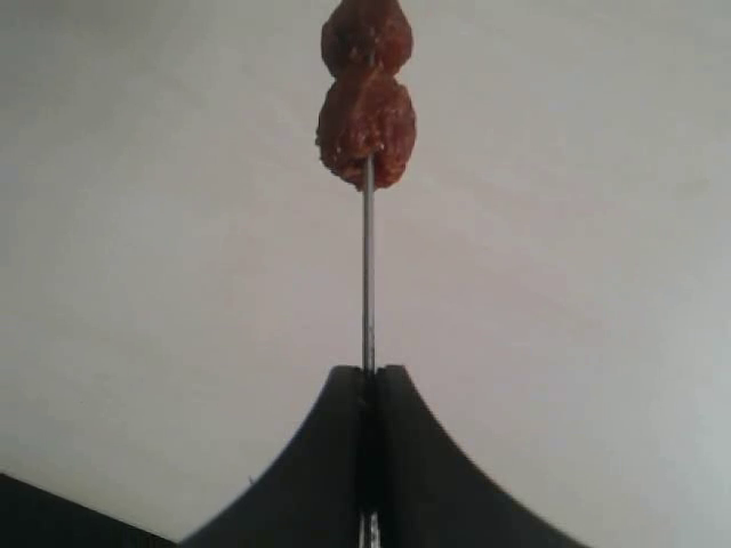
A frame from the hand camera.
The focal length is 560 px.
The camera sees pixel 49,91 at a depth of 230 millimetres.
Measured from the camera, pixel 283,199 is 236 millimetres away.
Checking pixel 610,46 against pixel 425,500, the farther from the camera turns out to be pixel 610,46.
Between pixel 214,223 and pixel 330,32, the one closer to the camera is pixel 330,32.
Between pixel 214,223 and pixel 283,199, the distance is 31 millimetres.
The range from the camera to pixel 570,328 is 246 millimetres.
